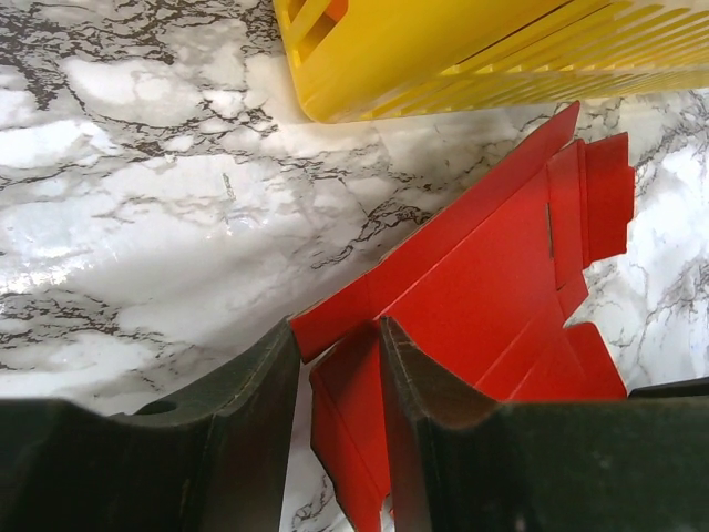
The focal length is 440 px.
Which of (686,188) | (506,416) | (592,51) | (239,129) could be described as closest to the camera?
(506,416)

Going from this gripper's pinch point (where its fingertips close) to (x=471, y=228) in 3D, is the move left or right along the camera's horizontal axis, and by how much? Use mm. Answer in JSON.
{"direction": "right", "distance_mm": 54}

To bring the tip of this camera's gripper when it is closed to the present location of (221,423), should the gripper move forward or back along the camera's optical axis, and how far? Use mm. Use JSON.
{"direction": "back", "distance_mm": 86}

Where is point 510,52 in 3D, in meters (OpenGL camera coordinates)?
(0.043, 0.061, -0.120)

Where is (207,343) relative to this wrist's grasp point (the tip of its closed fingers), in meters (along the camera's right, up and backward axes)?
(-0.046, -0.006, -0.002)

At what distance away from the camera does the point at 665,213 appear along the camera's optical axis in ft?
1.076

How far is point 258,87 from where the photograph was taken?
16.6cm

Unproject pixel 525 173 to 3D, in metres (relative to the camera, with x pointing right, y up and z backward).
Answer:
(0.078, 0.045, -0.200)

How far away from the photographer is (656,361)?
30.7cm

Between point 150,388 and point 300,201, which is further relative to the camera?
point 300,201

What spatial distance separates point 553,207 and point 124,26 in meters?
0.197

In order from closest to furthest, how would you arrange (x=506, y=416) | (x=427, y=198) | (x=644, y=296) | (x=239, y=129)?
(x=506, y=416) → (x=239, y=129) → (x=427, y=198) → (x=644, y=296)

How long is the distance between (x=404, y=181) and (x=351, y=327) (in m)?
0.083

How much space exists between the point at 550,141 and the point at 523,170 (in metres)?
0.025

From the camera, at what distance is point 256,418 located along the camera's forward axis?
0.083 meters

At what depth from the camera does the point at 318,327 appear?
14.0cm

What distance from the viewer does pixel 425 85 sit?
0.444ft

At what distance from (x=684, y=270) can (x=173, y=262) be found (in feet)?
1.223

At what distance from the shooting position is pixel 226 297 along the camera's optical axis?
15.5 centimetres

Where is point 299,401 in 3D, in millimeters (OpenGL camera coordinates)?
(-22, -50, -166)

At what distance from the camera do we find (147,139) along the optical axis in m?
0.145

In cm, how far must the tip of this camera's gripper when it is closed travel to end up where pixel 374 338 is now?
1.5

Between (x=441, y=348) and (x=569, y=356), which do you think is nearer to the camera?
(x=441, y=348)

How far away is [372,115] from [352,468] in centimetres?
13.3

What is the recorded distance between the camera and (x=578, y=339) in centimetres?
25.0

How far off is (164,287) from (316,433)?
73 mm

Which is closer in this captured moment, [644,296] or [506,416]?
[506,416]
